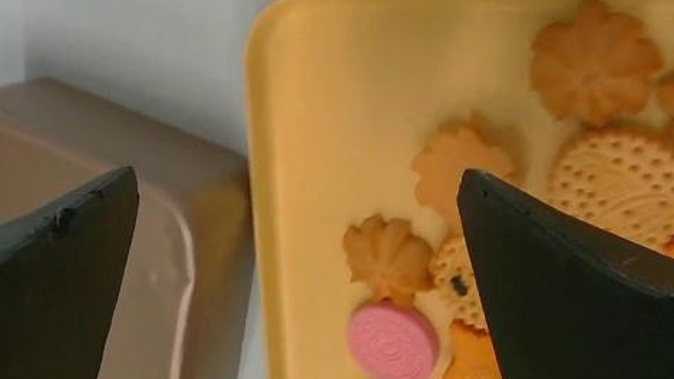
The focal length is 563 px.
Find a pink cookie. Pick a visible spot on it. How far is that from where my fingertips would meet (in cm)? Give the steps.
Where the fingertips would meet: at (297, 179), depth ≈ 14.9 cm
Pink cookie: at (392, 343), depth ≈ 27.0 cm
Ahead = object depth - fingertip depth = 27.0 - 14.9 = 12.1 cm
Right of the fingertips ≈ 4.5 cm
Down from the fingertips ≈ 9.3 cm
Distance = sqrt(ahead^2 + right^2 + down^2) = sqrt(12.1^2 + 4.5^2 + 9.3^2) = 15.9 cm
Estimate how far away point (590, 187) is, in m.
0.204
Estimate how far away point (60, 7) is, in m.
0.339
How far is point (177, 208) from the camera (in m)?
0.242
